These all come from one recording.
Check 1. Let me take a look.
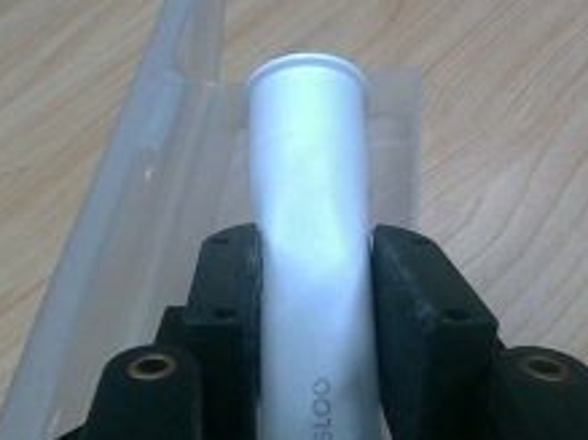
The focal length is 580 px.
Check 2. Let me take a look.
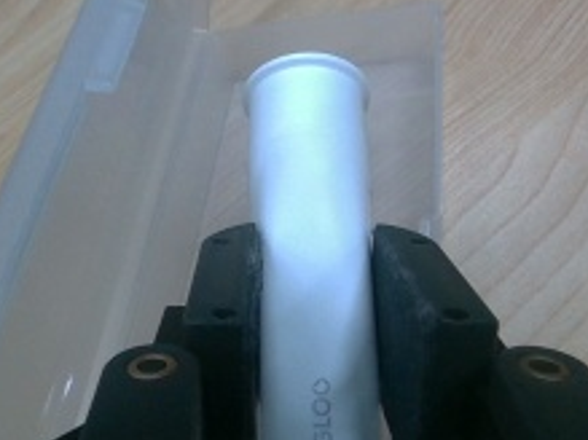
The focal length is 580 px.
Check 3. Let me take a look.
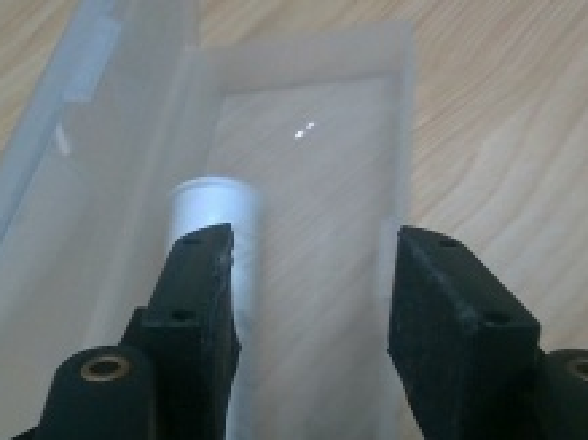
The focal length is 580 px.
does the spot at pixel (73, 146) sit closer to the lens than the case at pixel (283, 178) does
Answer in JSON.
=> {"estimate": true}
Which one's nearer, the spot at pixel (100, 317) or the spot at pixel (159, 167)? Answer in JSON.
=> {"estimate": "spot at pixel (100, 317)"}
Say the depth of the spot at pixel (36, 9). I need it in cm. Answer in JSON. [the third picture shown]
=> {"estimate_cm": 29.1}
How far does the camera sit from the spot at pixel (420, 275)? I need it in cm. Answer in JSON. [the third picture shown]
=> {"estimate_cm": 9.2}
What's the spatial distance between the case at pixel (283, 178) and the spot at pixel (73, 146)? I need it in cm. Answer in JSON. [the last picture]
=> {"estimate_cm": 9.3}
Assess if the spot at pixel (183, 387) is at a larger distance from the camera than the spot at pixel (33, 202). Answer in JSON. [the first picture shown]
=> {"estimate": false}
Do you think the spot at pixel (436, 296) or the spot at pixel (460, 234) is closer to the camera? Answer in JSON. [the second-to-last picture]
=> {"estimate": "spot at pixel (436, 296)"}
